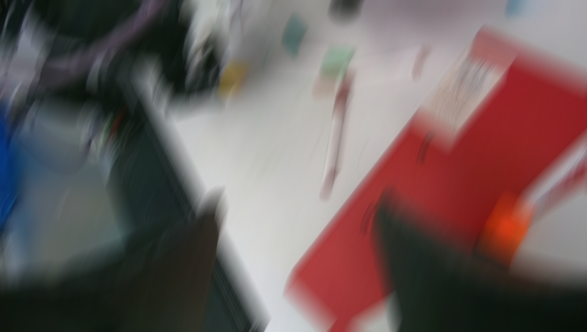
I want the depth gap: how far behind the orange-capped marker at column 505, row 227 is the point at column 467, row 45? Approximately 7 centimetres.
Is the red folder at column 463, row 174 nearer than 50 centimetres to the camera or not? Yes.
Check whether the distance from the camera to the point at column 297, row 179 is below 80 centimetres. Yes.
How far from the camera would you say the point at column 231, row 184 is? Roughly 44 centimetres.
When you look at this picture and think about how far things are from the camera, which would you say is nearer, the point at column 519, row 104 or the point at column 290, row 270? That would be the point at column 519, row 104.
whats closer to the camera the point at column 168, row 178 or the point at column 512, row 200 Should be the point at column 512, row 200.
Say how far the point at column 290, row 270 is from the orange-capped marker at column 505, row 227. Best guess: 22 centimetres.
